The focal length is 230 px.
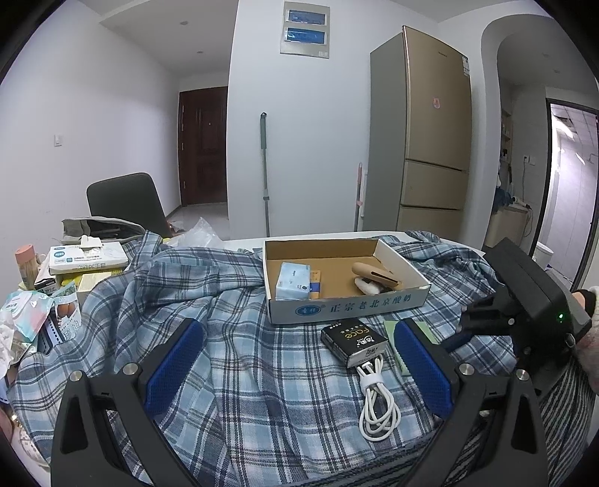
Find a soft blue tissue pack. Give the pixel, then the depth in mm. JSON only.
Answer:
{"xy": [293, 281], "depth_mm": 295}

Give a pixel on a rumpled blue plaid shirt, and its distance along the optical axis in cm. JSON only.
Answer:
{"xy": [232, 375], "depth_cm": 21.0}

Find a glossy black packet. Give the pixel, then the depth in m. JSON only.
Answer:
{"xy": [353, 341], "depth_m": 0.225}

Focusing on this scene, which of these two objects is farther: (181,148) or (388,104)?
(181,148)

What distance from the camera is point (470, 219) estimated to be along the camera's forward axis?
1350mm

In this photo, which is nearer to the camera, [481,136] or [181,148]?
[481,136]

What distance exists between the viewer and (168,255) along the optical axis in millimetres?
303

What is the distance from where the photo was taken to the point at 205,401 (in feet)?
0.553

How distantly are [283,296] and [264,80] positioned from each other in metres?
1.455

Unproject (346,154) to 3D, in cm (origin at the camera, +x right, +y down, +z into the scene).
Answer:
(32.1, -66.7, 144.3)

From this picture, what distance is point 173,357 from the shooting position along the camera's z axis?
0.251 ft

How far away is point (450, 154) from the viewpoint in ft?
3.363

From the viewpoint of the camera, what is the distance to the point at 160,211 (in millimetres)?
863

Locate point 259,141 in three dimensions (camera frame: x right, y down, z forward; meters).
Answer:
(-0.251, -0.703, 1.321)

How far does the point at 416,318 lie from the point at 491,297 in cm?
13.4

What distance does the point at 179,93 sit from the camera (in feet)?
9.713

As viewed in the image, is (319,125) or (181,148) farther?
(181,148)

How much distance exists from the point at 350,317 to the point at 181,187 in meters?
4.284

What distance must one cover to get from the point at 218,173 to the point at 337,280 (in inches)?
154.70

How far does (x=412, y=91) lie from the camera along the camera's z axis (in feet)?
2.818

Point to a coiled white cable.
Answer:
[376,401]

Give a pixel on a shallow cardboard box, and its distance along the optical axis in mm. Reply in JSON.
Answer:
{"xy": [344, 303], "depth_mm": 282}
